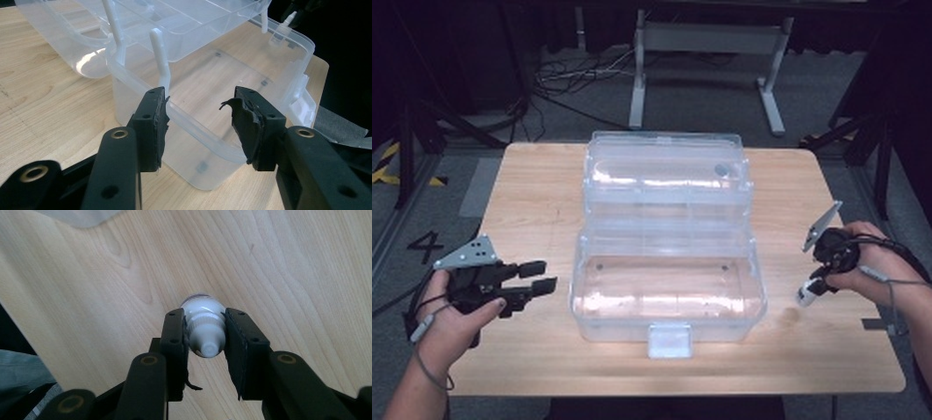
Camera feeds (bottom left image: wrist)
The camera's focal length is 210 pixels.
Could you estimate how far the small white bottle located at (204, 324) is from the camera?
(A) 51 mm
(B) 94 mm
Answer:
B
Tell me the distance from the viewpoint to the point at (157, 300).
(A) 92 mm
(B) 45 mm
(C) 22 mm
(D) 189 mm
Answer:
D
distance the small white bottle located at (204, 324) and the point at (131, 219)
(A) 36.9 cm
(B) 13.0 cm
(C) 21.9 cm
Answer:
B
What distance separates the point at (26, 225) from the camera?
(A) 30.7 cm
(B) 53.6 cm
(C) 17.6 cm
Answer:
C
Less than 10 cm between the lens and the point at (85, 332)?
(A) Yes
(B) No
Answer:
B
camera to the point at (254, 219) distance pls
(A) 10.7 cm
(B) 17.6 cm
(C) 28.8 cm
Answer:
B
